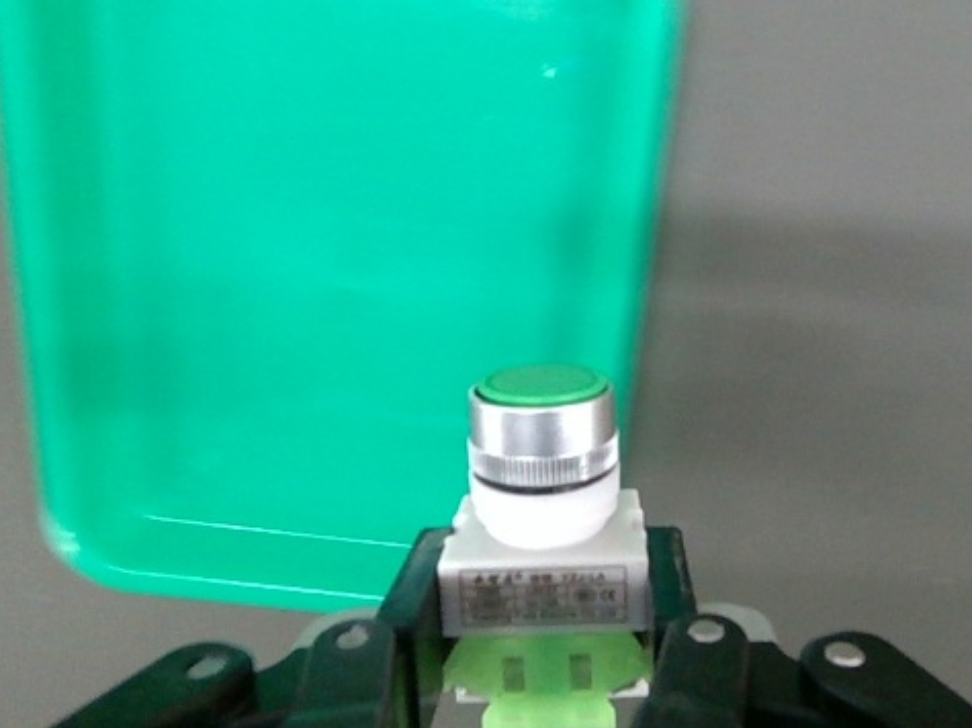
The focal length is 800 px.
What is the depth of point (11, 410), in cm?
38.9
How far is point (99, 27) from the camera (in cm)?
33.0
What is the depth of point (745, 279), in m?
0.37
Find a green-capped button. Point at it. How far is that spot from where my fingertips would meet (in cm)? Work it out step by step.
Where the fingertips would meet: pixel (551, 606), depth ≈ 16.4 cm
Green-capped button: pixel (547, 385), depth ≈ 14.9 cm
Forward = object depth - fingertip depth = 14.9 - 16.4 = -1.5 cm
Right of the fingertips ≈ 0.0 cm
Down from the fingertips ≈ -4.8 cm
Straight-line distance = √(forward² + right² + down²) = √((-1.5)² + 0.0² + (-4.8)²) = 5.0 cm
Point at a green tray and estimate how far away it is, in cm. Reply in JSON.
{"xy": [334, 125], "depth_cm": 34.4}
